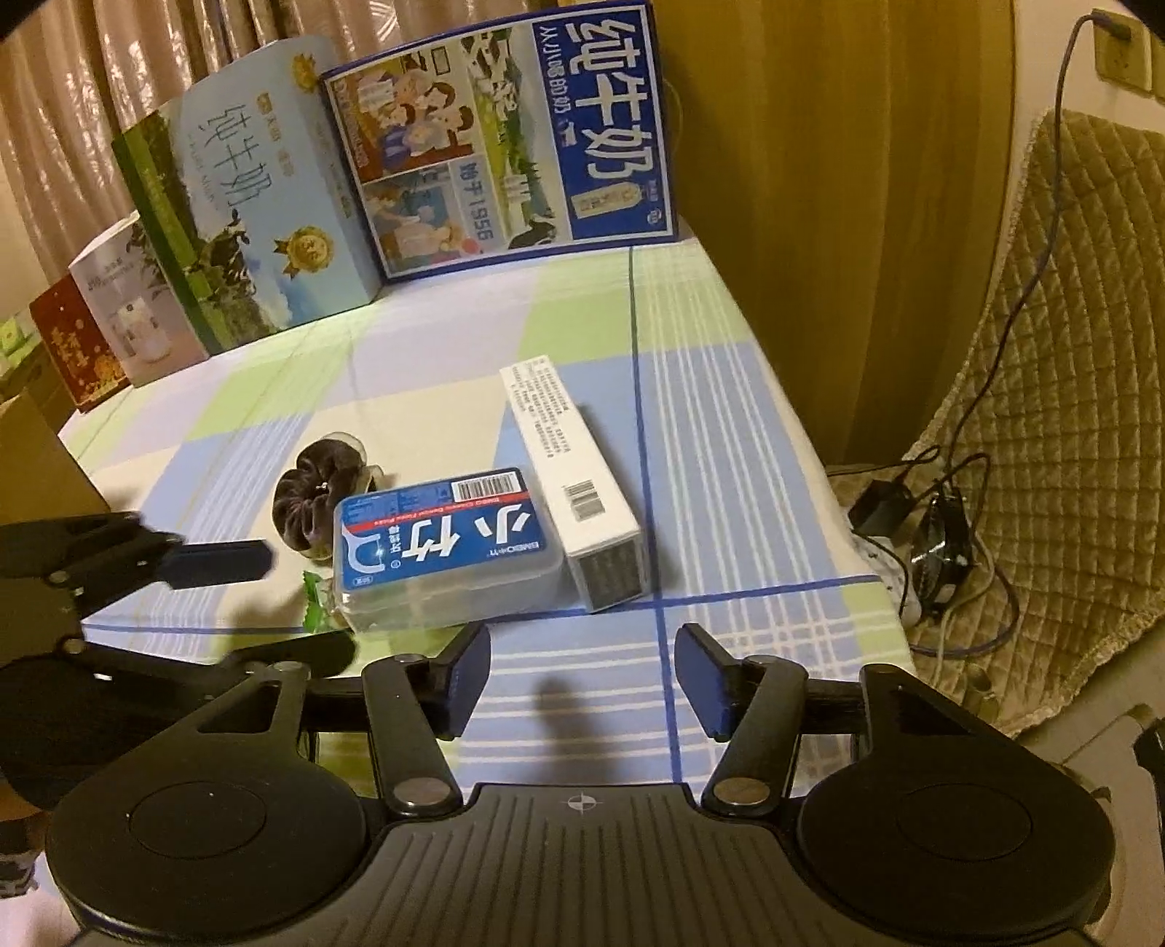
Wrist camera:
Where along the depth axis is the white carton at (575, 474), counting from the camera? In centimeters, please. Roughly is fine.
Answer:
It's roughly 21 cm from the lens.
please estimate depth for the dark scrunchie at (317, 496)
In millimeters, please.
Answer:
Somewhere near 239 mm.
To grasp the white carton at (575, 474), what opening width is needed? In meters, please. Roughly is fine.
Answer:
About 0.03 m across.
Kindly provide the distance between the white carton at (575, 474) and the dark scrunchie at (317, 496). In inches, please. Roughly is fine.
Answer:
5 in or so.
